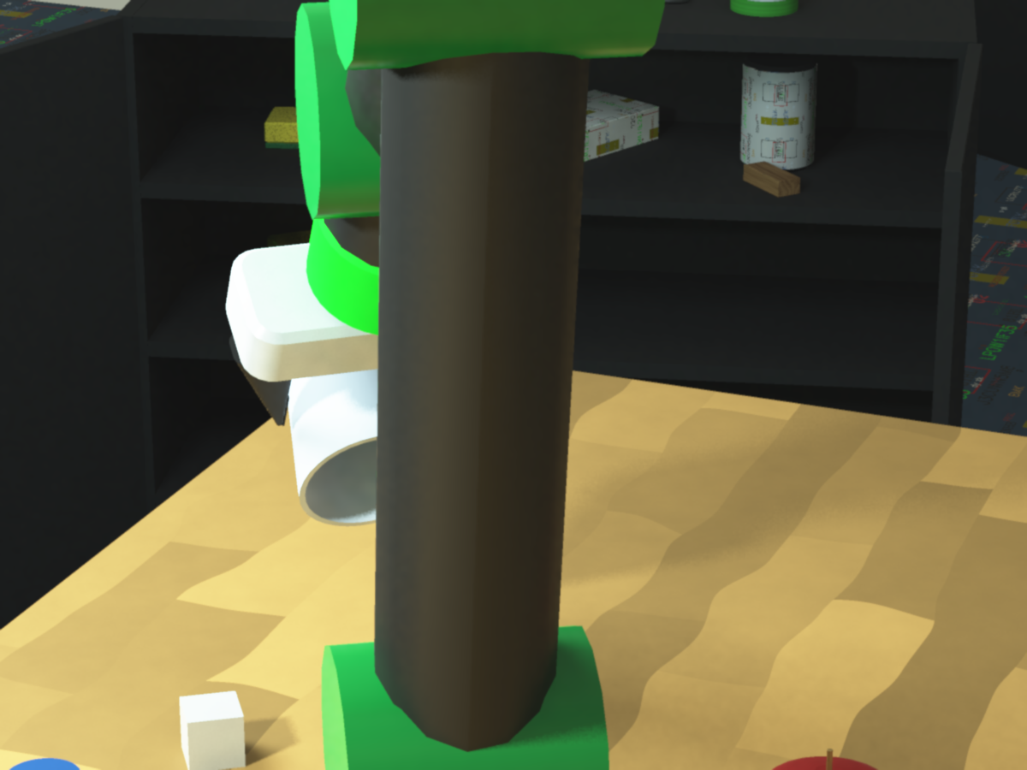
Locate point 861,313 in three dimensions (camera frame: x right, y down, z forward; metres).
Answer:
(0.362, -0.074, 3.162)

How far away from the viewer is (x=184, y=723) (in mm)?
1429

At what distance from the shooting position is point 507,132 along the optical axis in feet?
3.314

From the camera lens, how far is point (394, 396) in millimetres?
1083

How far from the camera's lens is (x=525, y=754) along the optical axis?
1157 mm

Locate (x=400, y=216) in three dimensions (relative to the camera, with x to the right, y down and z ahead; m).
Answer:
(-0.039, -0.058, 1.041)

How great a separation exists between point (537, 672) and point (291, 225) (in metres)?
2.199

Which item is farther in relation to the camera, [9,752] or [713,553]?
[713,553]

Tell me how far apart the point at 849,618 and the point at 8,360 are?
151.7 cm

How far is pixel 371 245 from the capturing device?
1.338m

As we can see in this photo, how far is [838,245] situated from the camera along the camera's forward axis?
324.8 cm

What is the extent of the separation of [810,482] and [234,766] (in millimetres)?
454

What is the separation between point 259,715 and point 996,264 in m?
3.547

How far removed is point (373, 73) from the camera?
1.154 metres

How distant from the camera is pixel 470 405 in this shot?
3.505ft

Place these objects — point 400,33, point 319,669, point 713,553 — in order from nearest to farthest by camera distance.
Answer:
point 400,33
point 319,669
point 713,553
